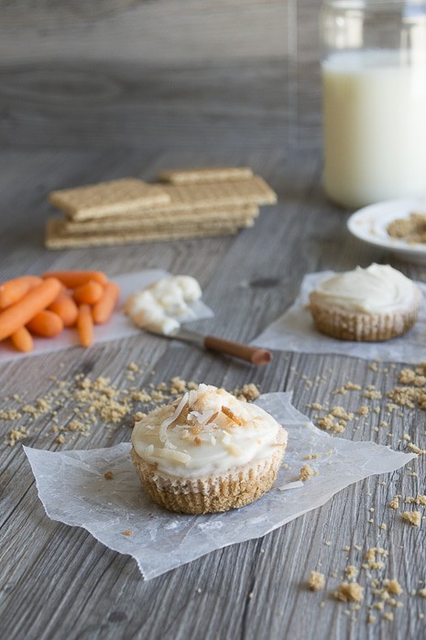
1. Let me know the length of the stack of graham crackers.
around 14.3 cm
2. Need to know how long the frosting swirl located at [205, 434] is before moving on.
around 6.0 cm
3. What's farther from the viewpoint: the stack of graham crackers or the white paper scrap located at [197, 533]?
the stack of graham crackers
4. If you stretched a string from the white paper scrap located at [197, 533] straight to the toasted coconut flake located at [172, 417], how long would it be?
around 4.8 cm
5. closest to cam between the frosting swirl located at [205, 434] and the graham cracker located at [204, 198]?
the frosting swirl
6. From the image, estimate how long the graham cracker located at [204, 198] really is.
around 12.9 cm
